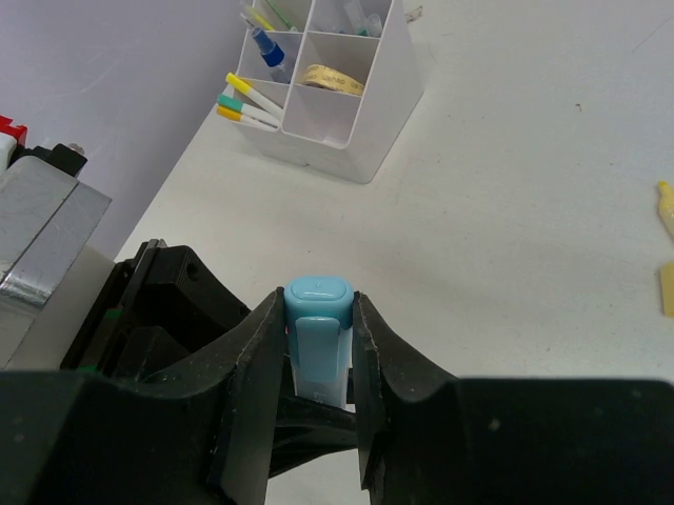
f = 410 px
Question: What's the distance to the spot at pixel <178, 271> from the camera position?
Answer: 15.6 cm.

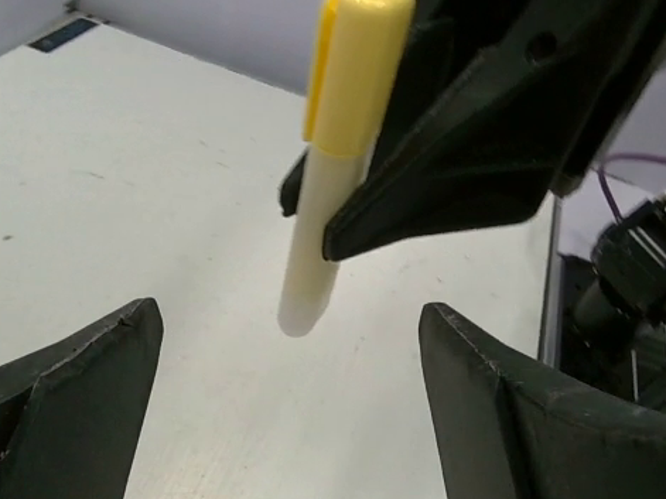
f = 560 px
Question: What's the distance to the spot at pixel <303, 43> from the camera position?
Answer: 75.5 cm.

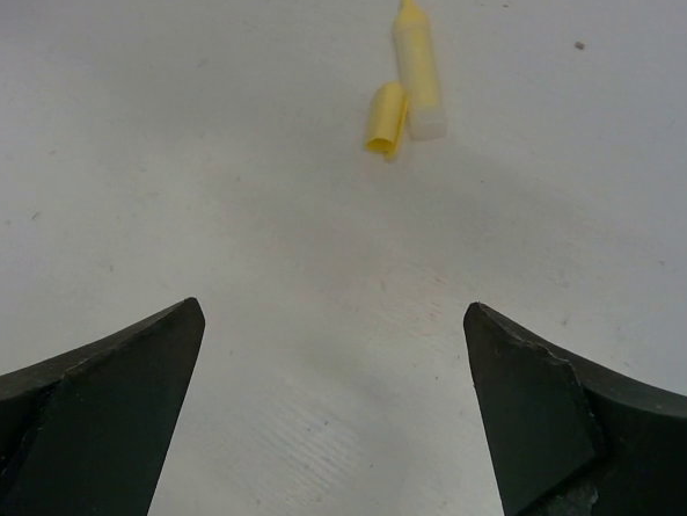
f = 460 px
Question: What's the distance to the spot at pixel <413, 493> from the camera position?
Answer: 25.1 cm.

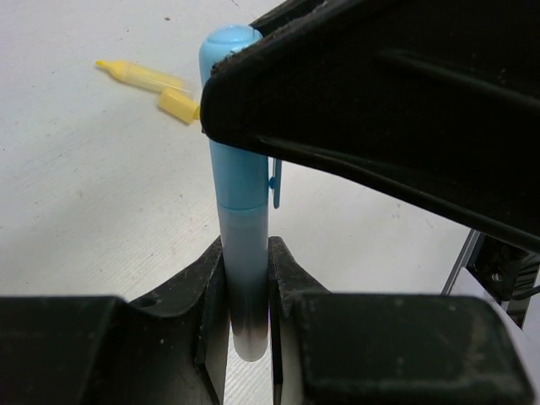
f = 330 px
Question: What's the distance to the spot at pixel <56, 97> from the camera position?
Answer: 31.9 cm.

